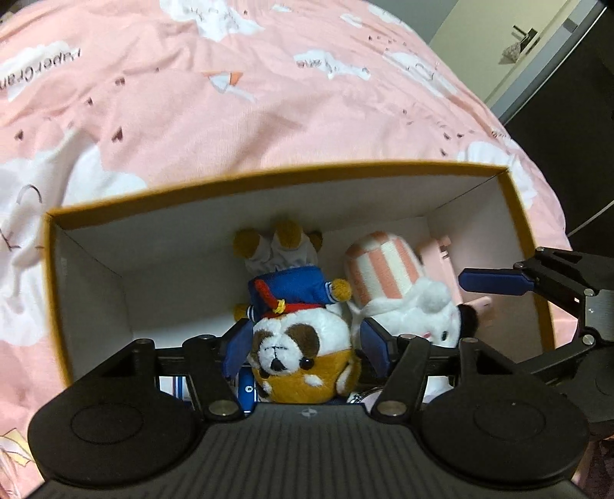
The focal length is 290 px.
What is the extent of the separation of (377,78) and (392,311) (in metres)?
0.501

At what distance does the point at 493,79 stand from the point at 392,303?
2.108 m

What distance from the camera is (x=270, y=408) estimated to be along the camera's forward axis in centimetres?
6.1

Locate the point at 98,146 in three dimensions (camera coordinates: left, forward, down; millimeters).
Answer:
(176, 178, -92)

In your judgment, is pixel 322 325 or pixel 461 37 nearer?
pixel 322 325

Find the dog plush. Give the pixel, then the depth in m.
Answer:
[303, 346], 0.158 m

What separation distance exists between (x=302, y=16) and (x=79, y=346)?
85.7 centimetres

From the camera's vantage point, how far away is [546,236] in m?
0.276

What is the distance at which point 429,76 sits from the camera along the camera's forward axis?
0.618 metres

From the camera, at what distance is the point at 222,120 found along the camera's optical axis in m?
0.224

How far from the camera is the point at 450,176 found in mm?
179

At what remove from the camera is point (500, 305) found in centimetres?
21.7

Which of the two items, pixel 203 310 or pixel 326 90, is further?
pixel 326 90

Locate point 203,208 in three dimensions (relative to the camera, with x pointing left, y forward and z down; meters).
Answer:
(0.048, 0.123, -0.022)

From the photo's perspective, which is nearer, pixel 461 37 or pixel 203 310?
pixel 203 310

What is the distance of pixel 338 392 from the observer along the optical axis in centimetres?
15.8

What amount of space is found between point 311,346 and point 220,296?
0.081 m

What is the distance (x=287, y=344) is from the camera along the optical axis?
0.155 meters

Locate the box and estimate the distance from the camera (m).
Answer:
(269, 177), 0.113 m
